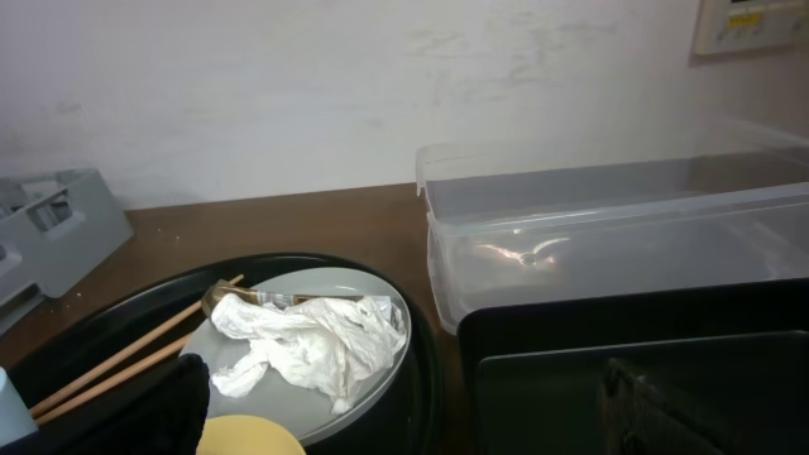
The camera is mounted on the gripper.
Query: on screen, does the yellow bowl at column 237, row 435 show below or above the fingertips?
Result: Below.
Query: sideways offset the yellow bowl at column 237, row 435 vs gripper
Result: 0.092 meters to the left.
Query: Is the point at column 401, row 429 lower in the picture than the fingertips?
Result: Yes.
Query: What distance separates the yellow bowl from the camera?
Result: Around 0.227 meters.
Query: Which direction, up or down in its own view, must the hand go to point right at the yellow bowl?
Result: Down.
